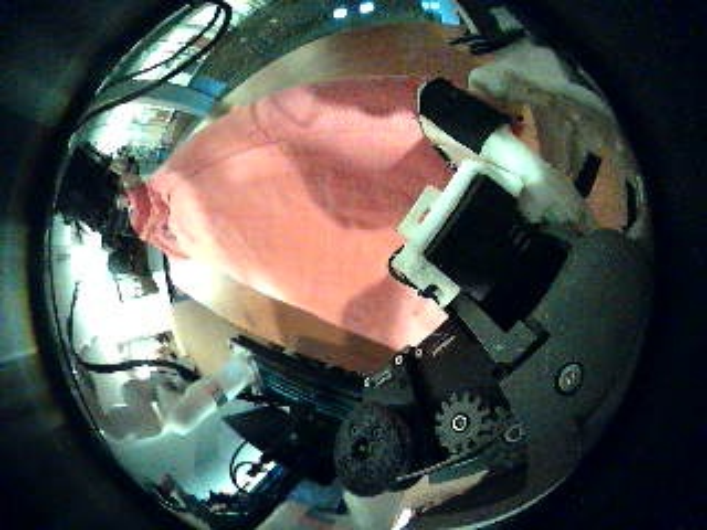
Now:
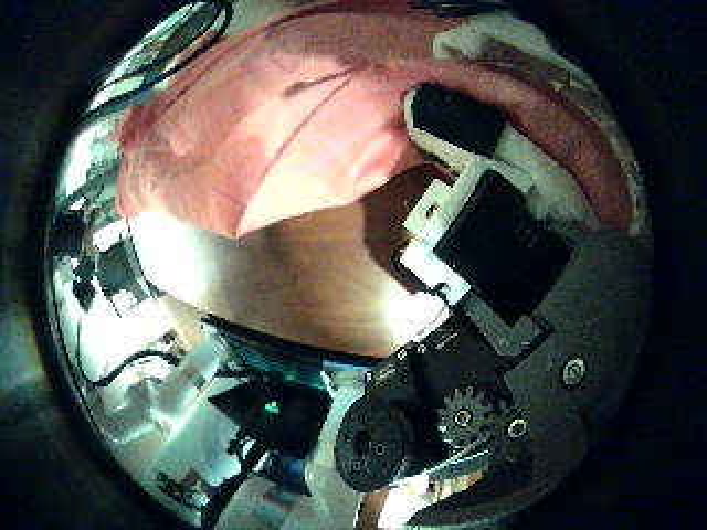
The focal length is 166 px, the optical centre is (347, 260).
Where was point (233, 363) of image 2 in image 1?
[255, 388]
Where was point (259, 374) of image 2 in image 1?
[282, 404]
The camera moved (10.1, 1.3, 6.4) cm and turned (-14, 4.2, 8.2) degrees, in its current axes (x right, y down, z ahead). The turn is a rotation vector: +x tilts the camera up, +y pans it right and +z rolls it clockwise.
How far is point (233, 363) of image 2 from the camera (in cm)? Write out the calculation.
Same point in image 1: (255, 388)
Lens distortion: too large to triangulate
Depth by eye ≈ 42.7 cm
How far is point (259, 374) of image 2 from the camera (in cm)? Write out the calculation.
Same point in image 1: (282, 404)
Lens distortion: too large to triangulate
Depth by eye ≈ 42.3 cm
